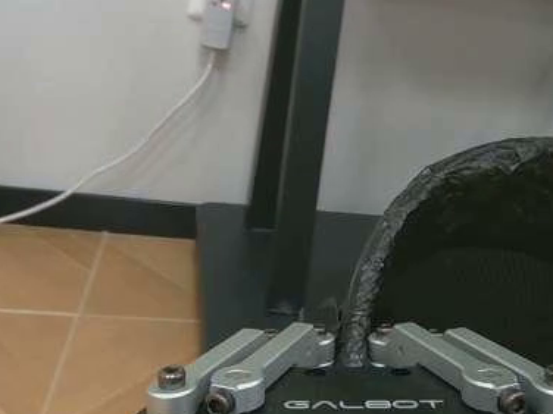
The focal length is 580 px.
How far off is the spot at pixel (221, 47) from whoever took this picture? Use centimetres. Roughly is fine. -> 81 centimetres
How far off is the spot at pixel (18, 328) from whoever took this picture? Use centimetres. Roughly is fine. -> 69 centimetres
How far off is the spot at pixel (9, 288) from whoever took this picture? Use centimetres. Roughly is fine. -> 76 centimetres
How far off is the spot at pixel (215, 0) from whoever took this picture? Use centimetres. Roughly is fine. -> 78 centimetres
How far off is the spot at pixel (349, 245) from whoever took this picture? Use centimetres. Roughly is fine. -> 82 centimetres
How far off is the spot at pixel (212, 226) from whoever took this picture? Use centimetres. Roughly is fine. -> 80 centimetres
